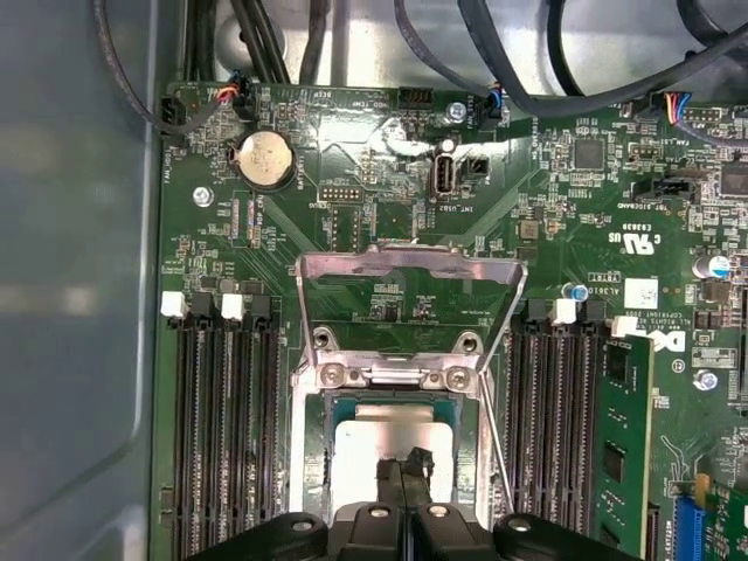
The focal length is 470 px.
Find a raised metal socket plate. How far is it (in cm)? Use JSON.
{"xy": [410, 263], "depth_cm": 16.8}
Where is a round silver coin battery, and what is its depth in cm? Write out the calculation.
Pixel: (265, 158)
Edge pixels: (241, 134), (288, 182)
Apparent span = √((288 - 241)² + (182 - 134)²) = 67 px
Actual span ≈ 2.4 cm
Distance from the camera = focal length × actual span / apparent span = 470 × 2.4 / 67 = 16.8 cm
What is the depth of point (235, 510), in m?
0.174
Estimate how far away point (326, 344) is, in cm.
17.5
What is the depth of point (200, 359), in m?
0.172
